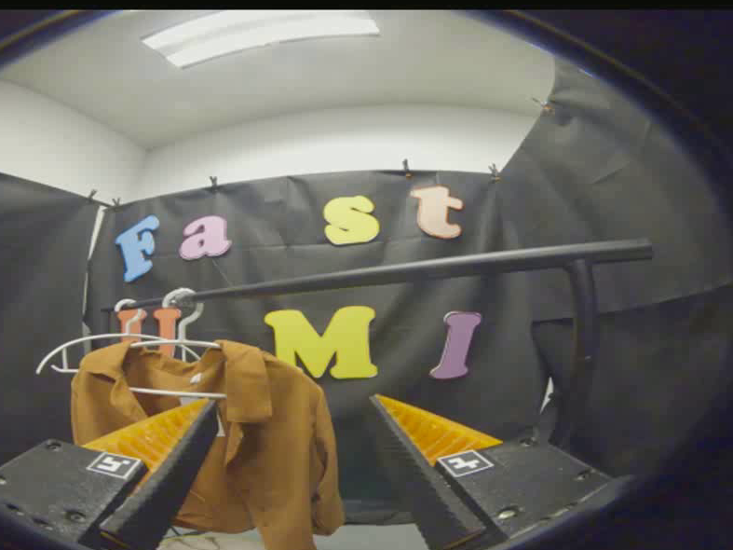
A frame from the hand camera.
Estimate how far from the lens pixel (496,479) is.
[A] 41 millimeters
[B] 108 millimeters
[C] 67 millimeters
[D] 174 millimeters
[C]

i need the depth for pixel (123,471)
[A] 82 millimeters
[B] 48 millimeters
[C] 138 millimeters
[B]

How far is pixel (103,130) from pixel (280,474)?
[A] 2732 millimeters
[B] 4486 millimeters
[A]

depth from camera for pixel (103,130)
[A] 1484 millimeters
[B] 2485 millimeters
[A]

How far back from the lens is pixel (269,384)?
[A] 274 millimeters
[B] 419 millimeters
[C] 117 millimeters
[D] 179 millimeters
[B]

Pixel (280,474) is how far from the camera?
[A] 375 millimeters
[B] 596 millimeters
[A]

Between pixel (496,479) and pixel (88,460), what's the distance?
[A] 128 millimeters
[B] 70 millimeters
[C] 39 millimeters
[A]

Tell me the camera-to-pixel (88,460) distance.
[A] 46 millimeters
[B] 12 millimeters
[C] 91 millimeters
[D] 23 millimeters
[A]

